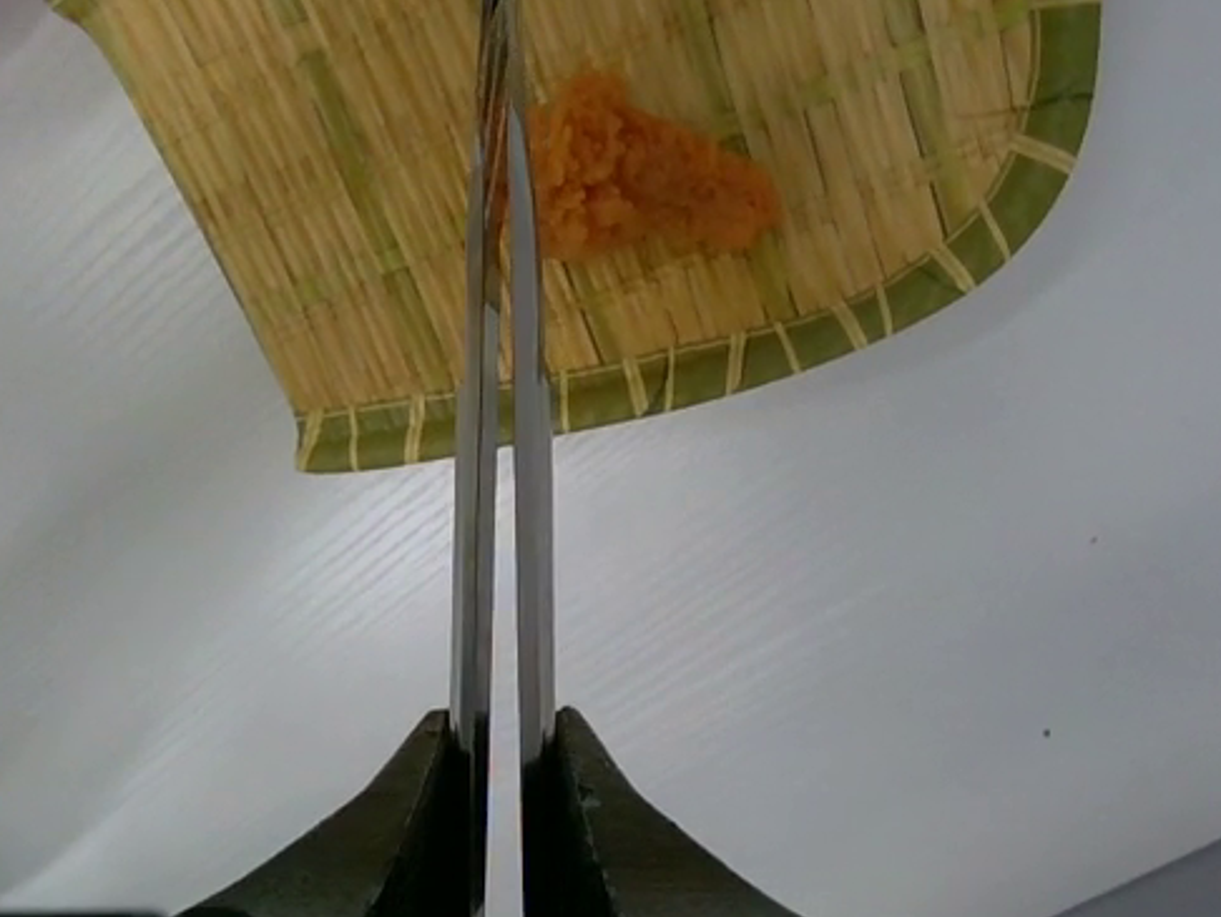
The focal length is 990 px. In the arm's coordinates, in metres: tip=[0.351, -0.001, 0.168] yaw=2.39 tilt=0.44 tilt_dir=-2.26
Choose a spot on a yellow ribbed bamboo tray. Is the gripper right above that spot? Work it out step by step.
Yellow ribbed bamboo tray: pixel (913, 119)
Going straight down, the gripper lands at: (521, 447)
Gap right in the picture ≈ 0.092 m
Gap up in the picture ≈ 0.089 m
Picture right, in the arm's axes = (cos(yaw), sin(yaw)) = (cos(2.39), sin(2.39)) = (-0.731, 0.683)
Picture up, in the arm's axes = (-sin(yaw), cos(yaw)) = (-0.683, -0.731)
Move = gap right × picture right + gap up × picture up = 0.092 × (-0.731, 0.683) + 0.089 × (-0.683, -0.731) = (-0.128, -0.002) m
Goal = tip + move = (0.351, -0.001) + (-0.128, -0.002) = (0.223, -0.003) m
Length of the move = √((-0.128)² + (-0.002)²) = 0.128 m
Lined up (within 0.02 m)? 0.128 ≥ 0.02, so no
